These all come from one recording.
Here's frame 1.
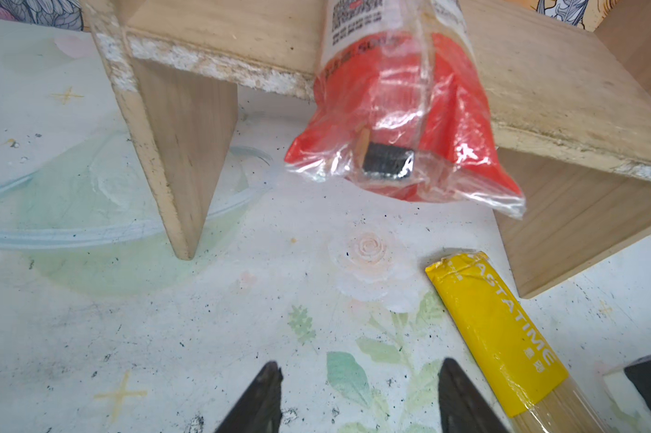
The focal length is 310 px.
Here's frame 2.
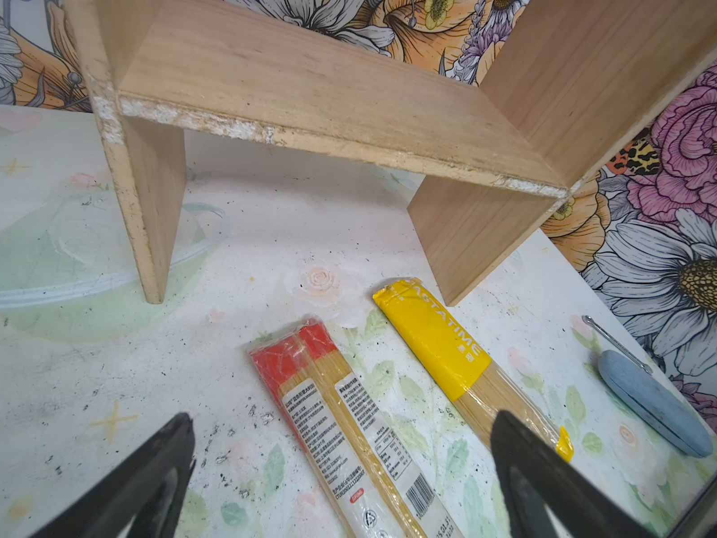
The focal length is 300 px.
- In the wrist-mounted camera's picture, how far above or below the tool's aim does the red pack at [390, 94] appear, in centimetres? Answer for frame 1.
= up by 7.2
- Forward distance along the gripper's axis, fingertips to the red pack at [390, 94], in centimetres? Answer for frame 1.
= 4.3
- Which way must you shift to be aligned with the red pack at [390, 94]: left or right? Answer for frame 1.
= right
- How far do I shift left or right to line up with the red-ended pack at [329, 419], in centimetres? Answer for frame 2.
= left by 1.1
